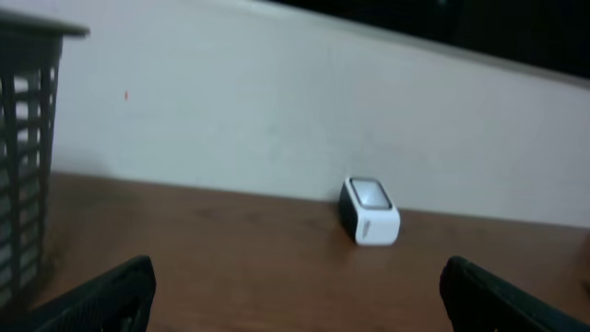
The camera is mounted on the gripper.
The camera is 29.0 centimeters above the table.
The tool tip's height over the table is 22.7 centimeters.
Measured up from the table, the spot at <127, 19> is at 29.1 centimeters.
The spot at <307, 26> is 34.3 centimeters above the table.
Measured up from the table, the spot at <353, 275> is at 0.0 centimeters.
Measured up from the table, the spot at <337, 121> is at 18.2 centimeters.
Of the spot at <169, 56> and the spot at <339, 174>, the spot at <339, 174> is lower.
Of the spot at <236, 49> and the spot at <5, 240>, the spot at <5, 240> is lower.
